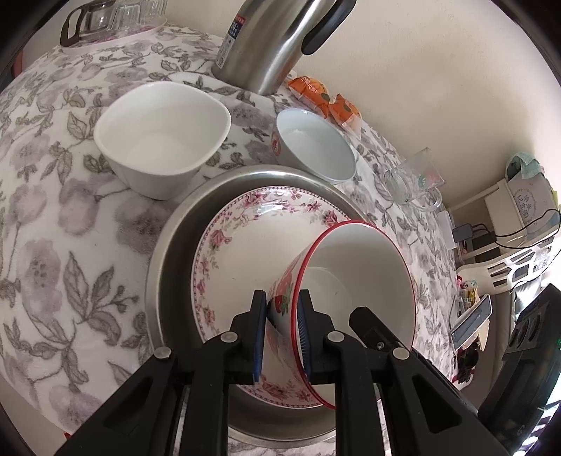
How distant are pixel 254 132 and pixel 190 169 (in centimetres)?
15.7

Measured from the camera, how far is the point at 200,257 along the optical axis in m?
0.12

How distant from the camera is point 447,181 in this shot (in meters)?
0.55

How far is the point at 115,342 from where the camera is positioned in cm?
11.7

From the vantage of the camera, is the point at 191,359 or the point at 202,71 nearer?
the point at 191,359

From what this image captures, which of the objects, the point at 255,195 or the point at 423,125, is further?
the point at 423,125

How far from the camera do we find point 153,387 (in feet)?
0.16

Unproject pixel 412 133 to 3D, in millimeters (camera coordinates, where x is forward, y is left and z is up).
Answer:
(461, -369, 302)

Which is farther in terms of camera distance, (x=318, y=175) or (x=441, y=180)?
(x=441, y=180)

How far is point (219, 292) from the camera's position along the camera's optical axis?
146 mm

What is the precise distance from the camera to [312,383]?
66 mm

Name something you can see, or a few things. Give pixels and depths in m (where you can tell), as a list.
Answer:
- pale blue bowl (316,147): 0.257 m
- red-rimmed bowl (351,281): 0.169 m
- rose-patterned plate (245,246): 0.169 m
- round metal pan (168,253): 0.113 m
- phone (470,323)
- white square bowl (161,140): 0.187 m

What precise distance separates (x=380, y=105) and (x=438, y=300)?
490mm

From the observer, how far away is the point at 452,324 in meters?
0.38

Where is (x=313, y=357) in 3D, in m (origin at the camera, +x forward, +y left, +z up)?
(0.070, -0.012, -0.042)

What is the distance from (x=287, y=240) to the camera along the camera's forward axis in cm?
19.3

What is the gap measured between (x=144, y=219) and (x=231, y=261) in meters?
0.09

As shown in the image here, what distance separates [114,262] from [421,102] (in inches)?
26.06
